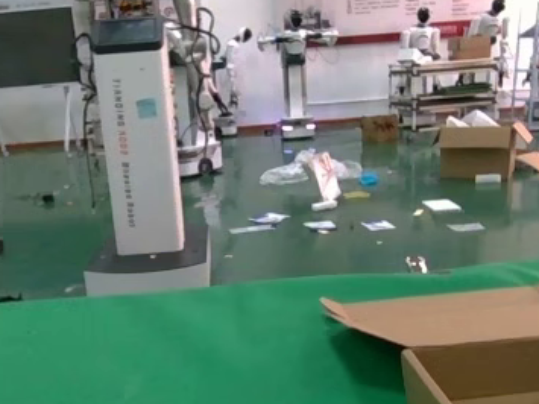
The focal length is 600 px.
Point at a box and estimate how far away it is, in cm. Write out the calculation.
Position in the image: (462, 49)
Edge pixels: (448, 48), (491, 48)
Apparent size = 491 − 448 = 43 px
True size ≈ 39.4 cm
Distance = focal length × true size / apparent size = 600 × 39.4 / 43 = 549.8 cm
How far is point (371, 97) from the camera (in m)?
6.600
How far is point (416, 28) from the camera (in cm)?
607.3
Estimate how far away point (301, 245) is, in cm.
332.5
